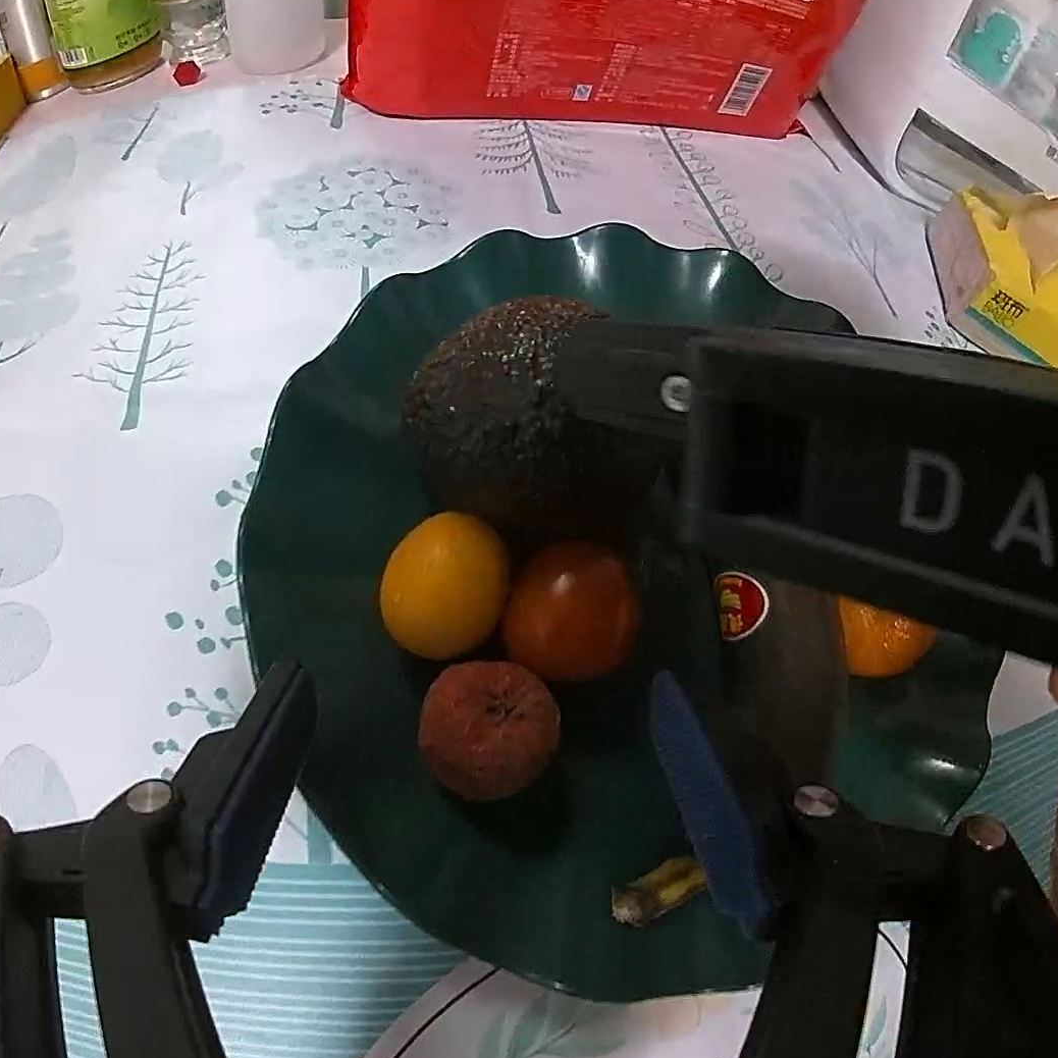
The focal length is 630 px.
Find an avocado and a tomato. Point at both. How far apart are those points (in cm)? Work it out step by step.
Avocado: pixel (505, 453), depth ~ 13.8 cm
Tomato: pixel (572, 604), depth ~ 14.2 cm
Offset in the image plane ~ 3.8 cm
Depth offset = 14.2 - 13.8 = 0.4 cm
Total distance = sqrt(offset in the image plane**2 + depth offset**2) = sqrt(3.8**2 + 0.4**2) = 3.8 cm
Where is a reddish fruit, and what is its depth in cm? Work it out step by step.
Position in the image: (487, 733)
Opposite edges: (419, 731), (559, 731)
Span in pixels = 559 - 419 = 140 px
Real span ~ 3.1 cm
Distance = focal length * real span / span in pixels = 630 * 3.1 / 140 = 13.9 cm
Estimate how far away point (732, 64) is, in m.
0.254
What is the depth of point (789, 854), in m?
0.067
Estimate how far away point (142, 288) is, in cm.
21.1
